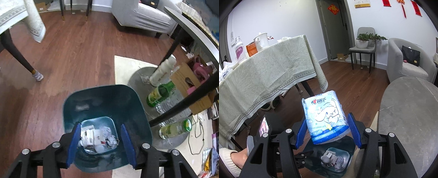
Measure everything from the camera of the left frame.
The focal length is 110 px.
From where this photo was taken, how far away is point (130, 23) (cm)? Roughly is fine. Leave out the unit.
91

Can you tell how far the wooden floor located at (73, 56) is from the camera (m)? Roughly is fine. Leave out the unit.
0.72

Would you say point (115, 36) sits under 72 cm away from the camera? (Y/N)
N

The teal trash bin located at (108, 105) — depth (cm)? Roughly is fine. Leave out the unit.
42

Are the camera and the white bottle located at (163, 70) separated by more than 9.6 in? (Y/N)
Y

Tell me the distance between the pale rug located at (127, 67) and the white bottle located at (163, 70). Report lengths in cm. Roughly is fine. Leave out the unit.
34

